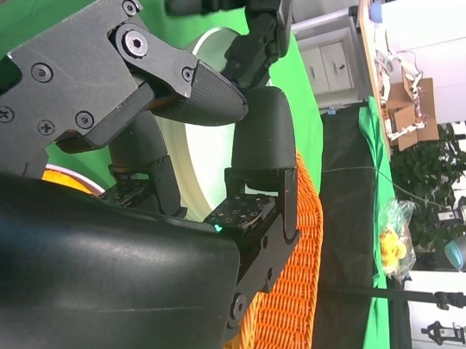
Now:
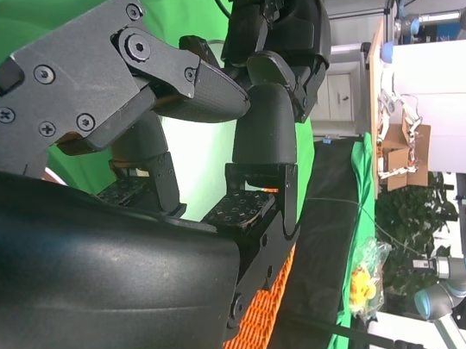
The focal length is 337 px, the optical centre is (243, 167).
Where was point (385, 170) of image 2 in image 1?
[393, 131]
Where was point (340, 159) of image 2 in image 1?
[348, 128]
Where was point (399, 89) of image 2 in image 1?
[393, 47]
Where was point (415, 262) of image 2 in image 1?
[440, 215]
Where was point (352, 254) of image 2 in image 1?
[377, 218]
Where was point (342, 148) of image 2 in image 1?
[348, 116]
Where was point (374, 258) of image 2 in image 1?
[399, 218]
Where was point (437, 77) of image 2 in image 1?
[430, 27]
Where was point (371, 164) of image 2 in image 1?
[380, 126]
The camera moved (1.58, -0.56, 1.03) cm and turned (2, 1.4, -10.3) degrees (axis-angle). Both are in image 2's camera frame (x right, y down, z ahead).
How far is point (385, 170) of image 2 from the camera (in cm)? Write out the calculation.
Match in image 1: (393, 131)
Lens distortion: small
With the camera's turn undone = (393, 131) rotated by (-2, -1.4, 10.3) degrees = (386, 169)
Parallax in x = 386 - 385 = 1 px, too small to triangulate
Estimated depth ≈ 232.0 cm
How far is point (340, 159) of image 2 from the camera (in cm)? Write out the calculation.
Match in image 1: (348, 128)
Lens distortion: small
With the camera's turn undone = (348, 128) rotated by (-2, -1.4, 10.3) degrees = (343, 159)
Parallax in x = 343 - 340 = 3 px, too small to triangulate
Estimated depth ≈ 131.1 cm
